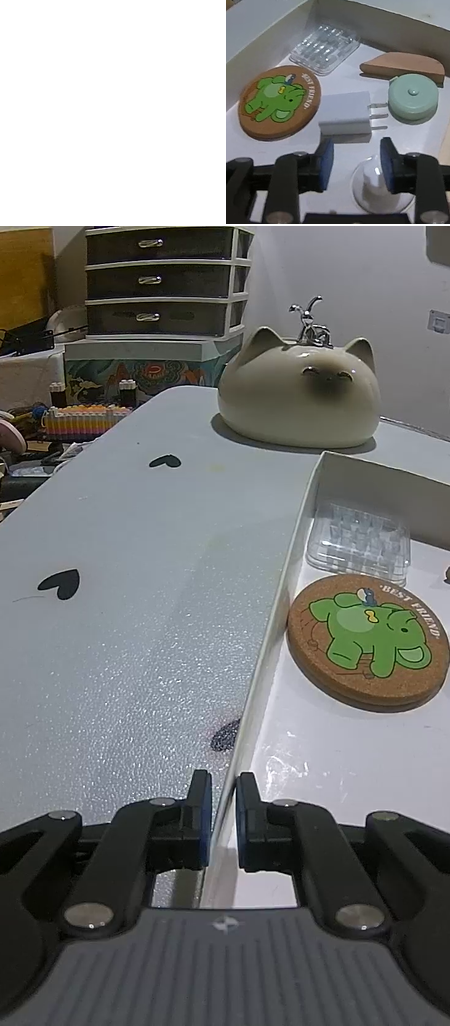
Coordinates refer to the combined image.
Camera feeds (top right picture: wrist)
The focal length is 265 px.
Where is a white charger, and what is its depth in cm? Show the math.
Position in the image: (348, 119)
Opposite edges: (351, 92), (353, 134)
Apparent span = √((353 - 351)² + (134 - 92)²) = 42 px
True span ≈ 3.8 cm
Depth = focal length · true span / apparent span = 265 · 3.8 / 42 = 24.0 cm
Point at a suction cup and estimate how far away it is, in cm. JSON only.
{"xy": [377, 190], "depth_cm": 17.7}
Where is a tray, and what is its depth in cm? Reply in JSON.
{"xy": [417, 25], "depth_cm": 26.5}
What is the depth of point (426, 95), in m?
0.239
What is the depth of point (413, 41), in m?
0.278
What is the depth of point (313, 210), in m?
0.191
